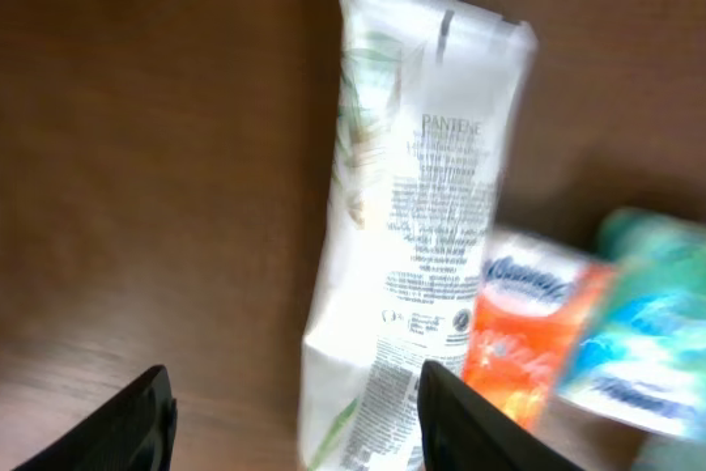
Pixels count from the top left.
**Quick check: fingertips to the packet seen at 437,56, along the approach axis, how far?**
~0.076 metres

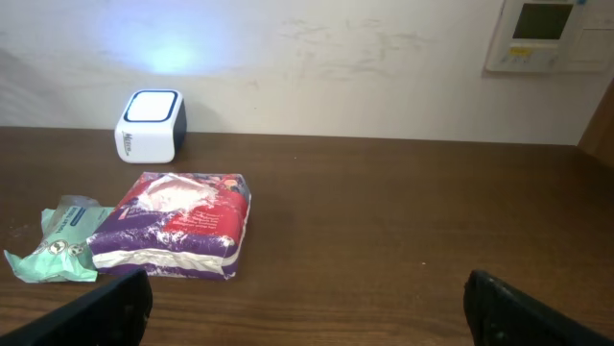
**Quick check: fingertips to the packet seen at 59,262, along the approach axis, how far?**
~0.142 metres

